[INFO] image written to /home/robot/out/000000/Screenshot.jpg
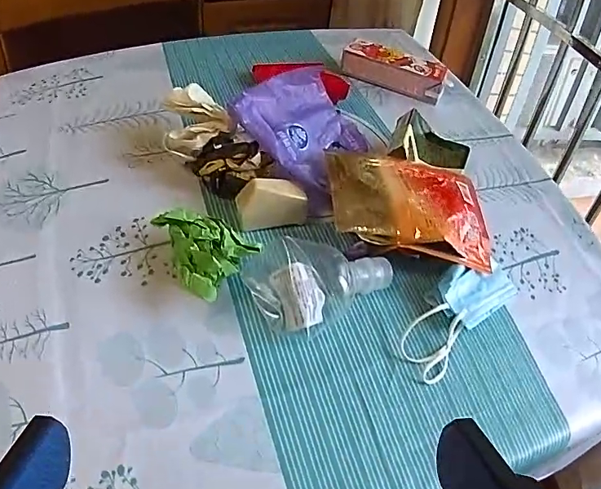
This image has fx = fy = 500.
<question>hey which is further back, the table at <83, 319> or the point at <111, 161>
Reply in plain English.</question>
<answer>The more distant is the point at <111, 161>.</answer>
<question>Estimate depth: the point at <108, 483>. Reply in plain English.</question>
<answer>Its depth is about 0.286m.</answer>
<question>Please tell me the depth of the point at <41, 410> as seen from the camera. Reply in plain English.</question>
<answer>That's 0.313m.</answer>
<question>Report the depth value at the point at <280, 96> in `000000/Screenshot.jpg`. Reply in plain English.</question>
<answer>0.458m, roughly.</answer>
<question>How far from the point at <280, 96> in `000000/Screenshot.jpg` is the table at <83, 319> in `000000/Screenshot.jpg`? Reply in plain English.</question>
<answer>The distance is about 0.266m.</answer>
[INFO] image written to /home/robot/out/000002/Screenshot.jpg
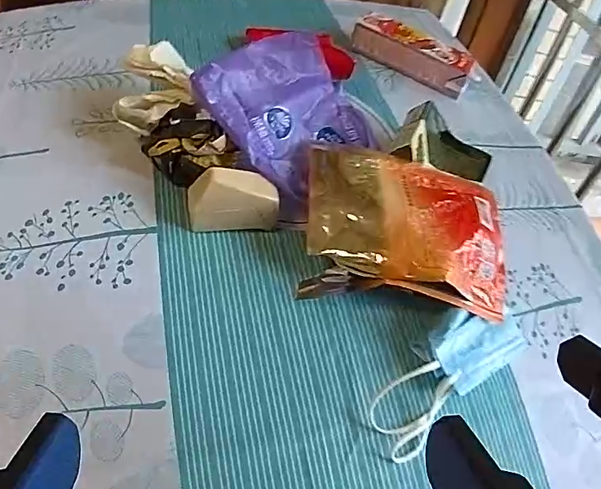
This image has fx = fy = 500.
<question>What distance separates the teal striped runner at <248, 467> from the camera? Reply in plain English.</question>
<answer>0.259m.</answer>
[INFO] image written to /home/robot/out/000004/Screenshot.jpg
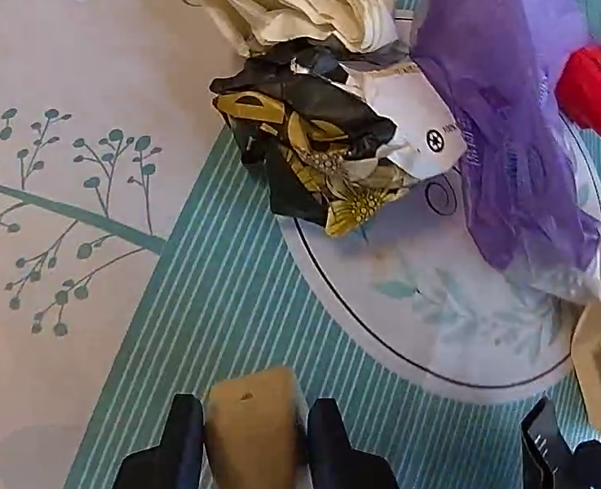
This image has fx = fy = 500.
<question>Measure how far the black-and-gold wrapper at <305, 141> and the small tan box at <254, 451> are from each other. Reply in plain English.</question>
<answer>0.096m</answer>
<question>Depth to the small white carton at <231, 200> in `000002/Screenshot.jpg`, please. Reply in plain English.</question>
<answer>Depth: 0.335m.</answer>
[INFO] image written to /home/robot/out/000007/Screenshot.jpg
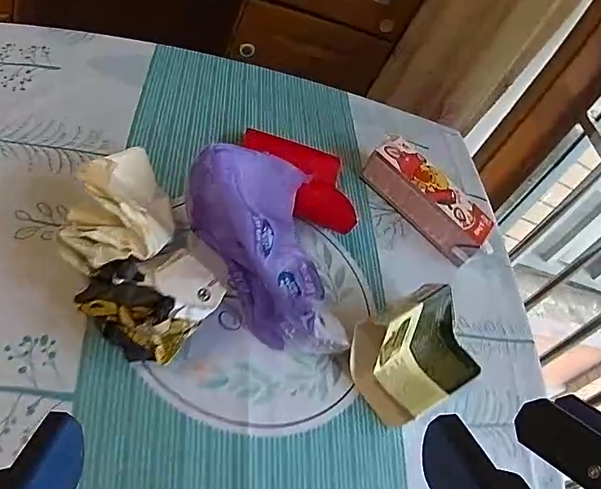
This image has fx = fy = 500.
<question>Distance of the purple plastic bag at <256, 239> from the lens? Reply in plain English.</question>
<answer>Around 0.315m.</answer>
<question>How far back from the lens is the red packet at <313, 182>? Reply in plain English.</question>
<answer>That's 0.409m.</answer>
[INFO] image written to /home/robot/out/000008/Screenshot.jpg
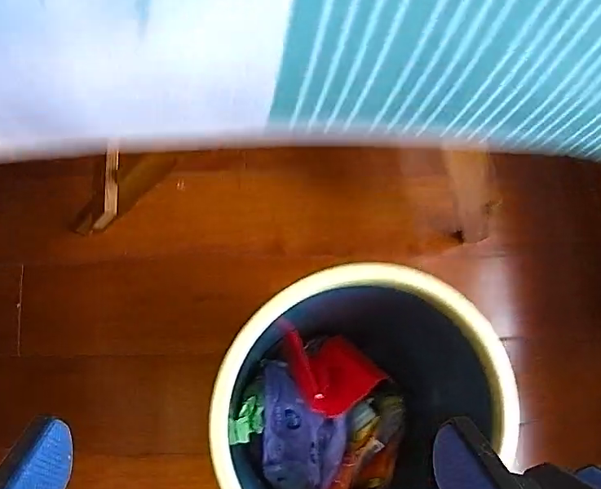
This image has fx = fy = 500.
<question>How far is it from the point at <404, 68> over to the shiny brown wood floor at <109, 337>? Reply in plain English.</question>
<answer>It's about 0.557m.</answer>
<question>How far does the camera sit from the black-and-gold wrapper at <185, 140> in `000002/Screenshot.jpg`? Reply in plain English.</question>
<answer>Maybe 0.347m.</answer>
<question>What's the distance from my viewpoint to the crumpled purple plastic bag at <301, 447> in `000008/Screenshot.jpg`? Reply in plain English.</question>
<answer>Looks like 0.458m.</answer>
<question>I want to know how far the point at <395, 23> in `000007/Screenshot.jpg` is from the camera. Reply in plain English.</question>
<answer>Around 1.018m.</answer>
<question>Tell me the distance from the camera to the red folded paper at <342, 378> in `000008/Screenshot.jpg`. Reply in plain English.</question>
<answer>Roughly 0.470m.</answer>
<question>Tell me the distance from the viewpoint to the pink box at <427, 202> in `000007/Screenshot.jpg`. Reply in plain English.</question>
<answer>The depth is 0.476m.</answer>
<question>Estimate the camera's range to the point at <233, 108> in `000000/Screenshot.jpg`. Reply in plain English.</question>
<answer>Approximately 0.440m.</answer>
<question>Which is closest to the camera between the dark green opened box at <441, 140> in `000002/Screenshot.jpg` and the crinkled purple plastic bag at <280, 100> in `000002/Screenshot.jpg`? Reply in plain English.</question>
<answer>That would be the crinkled purple plastic bag.</answer>
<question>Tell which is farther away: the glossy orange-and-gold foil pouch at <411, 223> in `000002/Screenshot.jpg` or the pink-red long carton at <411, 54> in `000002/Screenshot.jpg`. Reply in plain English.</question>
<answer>The pink-red long carton is the more distant one.</answer>
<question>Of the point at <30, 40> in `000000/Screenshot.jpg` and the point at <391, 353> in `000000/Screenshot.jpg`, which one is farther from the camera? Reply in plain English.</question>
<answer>I think the point at <30, 40> in `000000/Screenshot.jpg`.</answer>
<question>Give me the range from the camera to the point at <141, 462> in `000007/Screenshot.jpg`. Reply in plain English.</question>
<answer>The point at <141, 462> in `000007/Screenshot.jpg` sits about 0.272m away.</answer>
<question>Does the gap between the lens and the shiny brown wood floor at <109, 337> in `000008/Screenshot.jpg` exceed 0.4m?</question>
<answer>Yes</answer>
